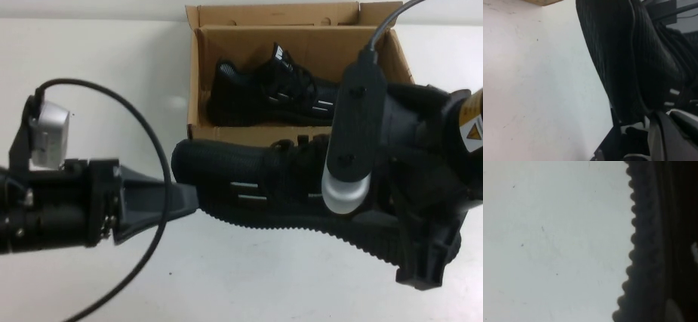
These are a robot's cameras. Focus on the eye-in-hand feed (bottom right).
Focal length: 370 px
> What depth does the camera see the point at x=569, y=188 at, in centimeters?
35.1 cm
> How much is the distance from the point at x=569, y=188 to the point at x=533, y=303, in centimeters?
11.4 cm
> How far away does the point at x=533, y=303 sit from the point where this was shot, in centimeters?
34.0 cm
